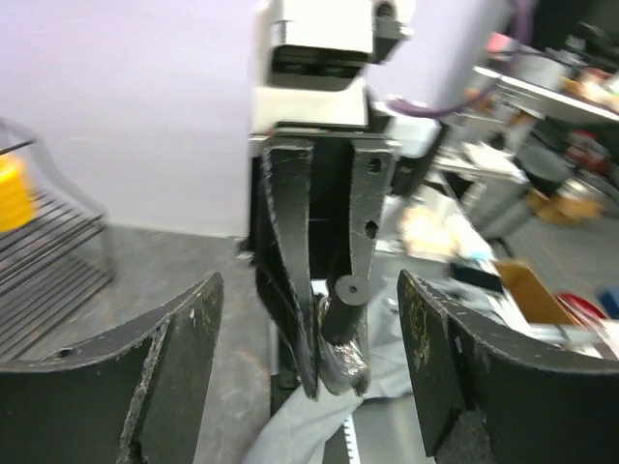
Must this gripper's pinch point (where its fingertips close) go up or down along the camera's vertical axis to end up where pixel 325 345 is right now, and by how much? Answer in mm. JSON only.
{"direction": "down", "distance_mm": 34}

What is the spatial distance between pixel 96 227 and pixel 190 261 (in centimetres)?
20.5

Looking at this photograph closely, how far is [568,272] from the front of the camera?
245.0 cm

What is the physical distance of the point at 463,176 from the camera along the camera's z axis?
1.38 m

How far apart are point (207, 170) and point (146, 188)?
0.14 metres

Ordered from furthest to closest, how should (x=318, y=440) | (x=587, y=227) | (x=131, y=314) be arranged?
1. (x=587, y=227)
2. (x=131, y=314)
3. (x=318, y=440)

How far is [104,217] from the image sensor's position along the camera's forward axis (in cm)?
79.8

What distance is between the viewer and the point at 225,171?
2.568ft

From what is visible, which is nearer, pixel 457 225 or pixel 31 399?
pixel 31 399

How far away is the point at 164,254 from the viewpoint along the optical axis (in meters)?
0.76

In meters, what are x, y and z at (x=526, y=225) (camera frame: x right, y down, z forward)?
(1.551, -0.057, 2.758)

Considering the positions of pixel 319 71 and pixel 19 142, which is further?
pixel 19 142

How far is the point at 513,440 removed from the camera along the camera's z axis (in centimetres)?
6.8

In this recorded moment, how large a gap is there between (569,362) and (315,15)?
0.467 ft

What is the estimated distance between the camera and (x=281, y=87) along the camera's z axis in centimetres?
18.4

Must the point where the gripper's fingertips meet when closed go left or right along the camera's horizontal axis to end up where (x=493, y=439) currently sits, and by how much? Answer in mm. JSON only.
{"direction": "right", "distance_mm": 37}

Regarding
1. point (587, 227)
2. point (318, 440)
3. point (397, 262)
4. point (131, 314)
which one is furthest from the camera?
point (587, 227)

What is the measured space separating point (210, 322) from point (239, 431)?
50.5 centimetres

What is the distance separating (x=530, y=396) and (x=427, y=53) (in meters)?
0.72

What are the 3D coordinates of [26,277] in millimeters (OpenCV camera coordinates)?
(-493, 76, 640)

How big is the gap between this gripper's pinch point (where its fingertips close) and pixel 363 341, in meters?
0.06

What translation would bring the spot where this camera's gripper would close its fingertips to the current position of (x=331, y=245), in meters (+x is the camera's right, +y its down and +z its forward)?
(0.011, -0.012, 0.080)

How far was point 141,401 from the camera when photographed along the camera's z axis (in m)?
0.08

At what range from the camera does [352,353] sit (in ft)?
0.58

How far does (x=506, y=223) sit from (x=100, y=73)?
255.4 centimetres

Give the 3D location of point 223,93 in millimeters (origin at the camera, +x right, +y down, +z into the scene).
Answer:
(-163, -252, 678)
